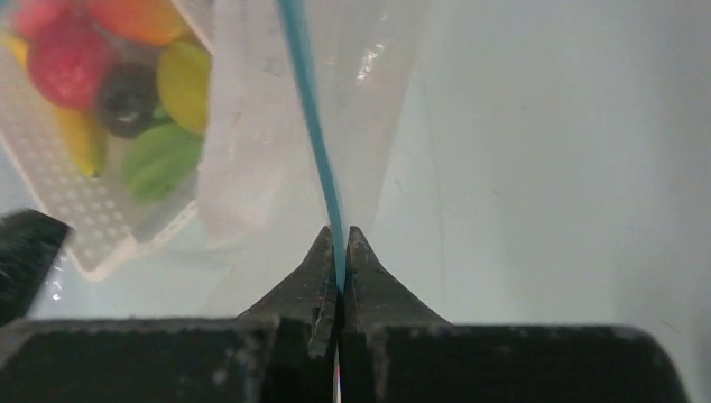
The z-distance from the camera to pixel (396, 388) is 3.4 cm.
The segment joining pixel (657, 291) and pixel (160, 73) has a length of 39.9 cm.
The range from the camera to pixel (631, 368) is 3.4 cm.
